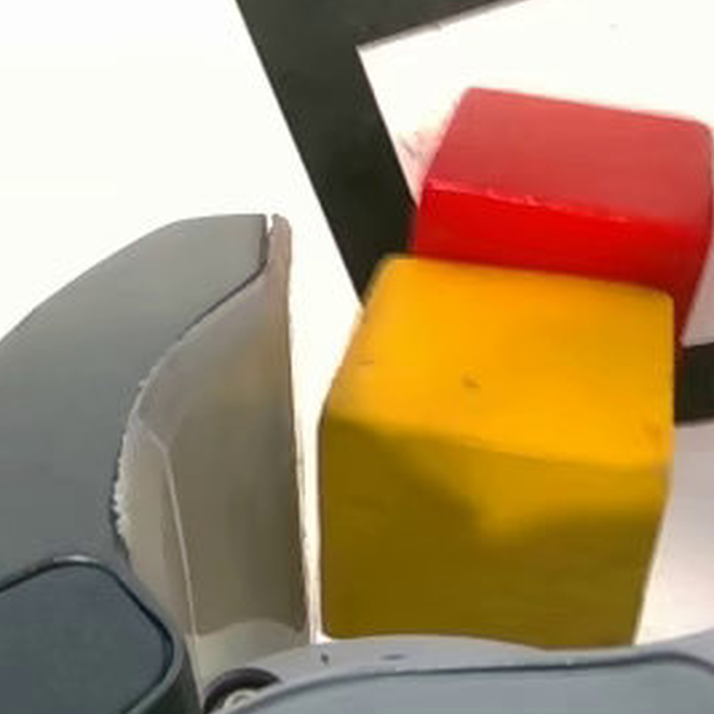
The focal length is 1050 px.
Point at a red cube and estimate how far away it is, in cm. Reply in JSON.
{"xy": [570, 191], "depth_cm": 14.7}
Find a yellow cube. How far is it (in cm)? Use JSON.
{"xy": [496, 461], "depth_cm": 11.7}
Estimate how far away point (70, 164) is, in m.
0.21
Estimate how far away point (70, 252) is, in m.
0.22
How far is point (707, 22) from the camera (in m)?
0.16
